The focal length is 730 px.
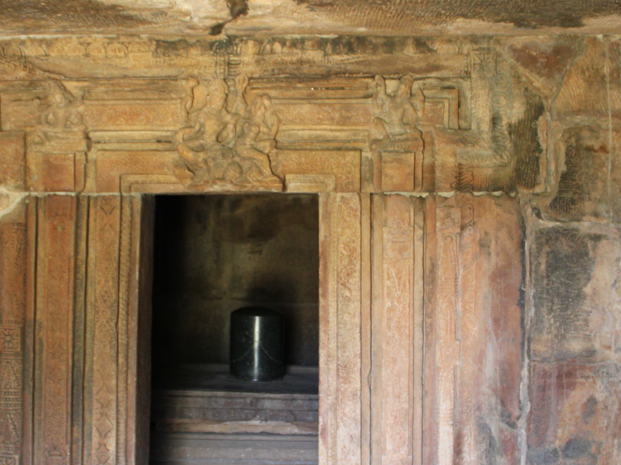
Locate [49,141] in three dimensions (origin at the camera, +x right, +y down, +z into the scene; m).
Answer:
(-1.15, -0.40, 3.21)

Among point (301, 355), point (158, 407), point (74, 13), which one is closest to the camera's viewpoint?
point (74, 13)

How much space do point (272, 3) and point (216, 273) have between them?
3726 millimetres

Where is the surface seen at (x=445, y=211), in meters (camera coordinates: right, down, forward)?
(0.57, -0.09, 3.17)

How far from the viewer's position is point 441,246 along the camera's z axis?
316 cm

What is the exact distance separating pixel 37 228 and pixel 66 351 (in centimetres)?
56

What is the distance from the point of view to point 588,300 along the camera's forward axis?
10.3ft

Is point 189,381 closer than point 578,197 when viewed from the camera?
No

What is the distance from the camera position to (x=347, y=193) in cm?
319

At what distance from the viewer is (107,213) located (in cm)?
320

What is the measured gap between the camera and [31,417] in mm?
3177

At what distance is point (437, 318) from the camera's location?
3150mm

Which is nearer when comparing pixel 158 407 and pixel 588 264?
pixel 588 264

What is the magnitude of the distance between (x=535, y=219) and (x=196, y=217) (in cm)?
363

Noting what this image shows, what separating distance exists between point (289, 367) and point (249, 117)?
305 centimetres

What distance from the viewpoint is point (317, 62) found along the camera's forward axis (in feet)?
10.5

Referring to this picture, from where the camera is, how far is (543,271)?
3136 mm

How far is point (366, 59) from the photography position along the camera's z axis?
318 centimetres

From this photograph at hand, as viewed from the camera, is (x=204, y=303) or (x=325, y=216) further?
(x=204, y=303)

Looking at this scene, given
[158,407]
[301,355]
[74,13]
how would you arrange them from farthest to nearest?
[301,355] > [158,407] > [74,13]

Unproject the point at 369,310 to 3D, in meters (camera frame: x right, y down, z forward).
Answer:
(0.25, 0.34, 3.16)

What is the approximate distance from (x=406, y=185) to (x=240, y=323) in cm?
246

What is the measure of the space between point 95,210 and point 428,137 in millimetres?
1485
